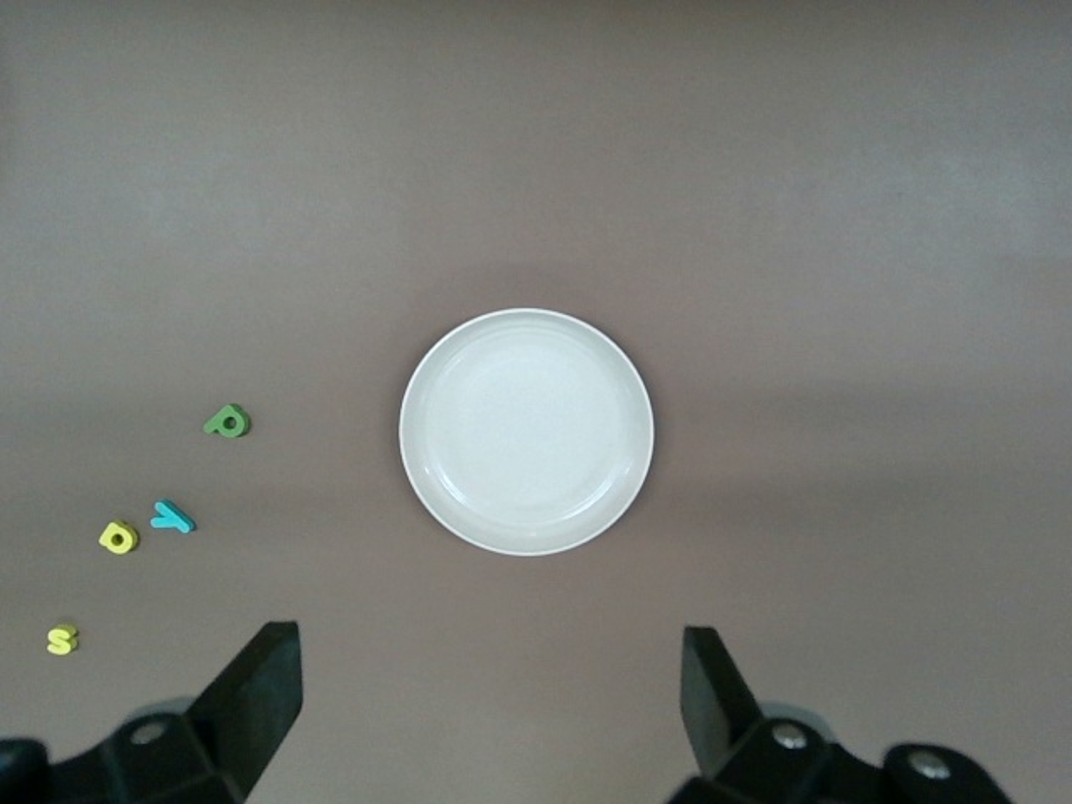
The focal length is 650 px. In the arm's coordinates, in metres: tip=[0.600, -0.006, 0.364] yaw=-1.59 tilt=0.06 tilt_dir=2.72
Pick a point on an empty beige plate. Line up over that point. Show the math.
Empty beige plate: pixel (526, 429)
Going straight down, the gripper lands at: (532, 404)
Offset right in the image ≈ -0.005 m
Offset up in the image ≈ -0.021 m
Image right, in the arm's axes = (cos(yaw), sin(yaw)) = (cos(-1.59), sin(-1.59)) = (-0.019, -1.000)
Image up, in the arm's axes = (-sin(yaw), cos(yaw)) = (1.000, -0.019)
Move = offset right × image right + offset up × image up = -0.005 × (-0.019, -1.000) + (-0.021) × (1.000, -0.019) = (-0.021, 0.005) m
Target = tip + move = (0.600, -0.006) + (-0.021, 0.005) = (0.579, -0.001) m
Length of the move = √((-0.021)² + 0.005²) = 0.022 m
Lined up before moving (within 0.02 m)? 0.022 ≥ 0.02, so no
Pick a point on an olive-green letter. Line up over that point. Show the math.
Olive-green letter: pixel (228, 421)
Going straight down, the gripper lands at: (532, 404)
Offset right in the image ≈ -0.251 m
Offset up in the image ≈ -0.012 m
Image right, in the arm's axes = (cos(yaw), sin(yaw)) = (cos(-1.59), sin(-1.59)) = (-0.019, -1.000)
Image up, in the arm's axes = (-sin(yaw), cos(yaw)) = (1.000, -0.019)
Move = offset right × image right + offset up × image up = -0.251 × (-0.019, -1.000) + (-0.012) × (1.000, -0.019) = (-0.007, 0.251) m
Target = tip + move = (0.600, -0.006) + (-0.007, 0.251) = (0.593, 0.245) m
Length of the move = √((-0.007)² + 0.251²) = 0.251 m
Lined up before moving (within 0.02 m)? 0.251 ≥ 0.02, so no
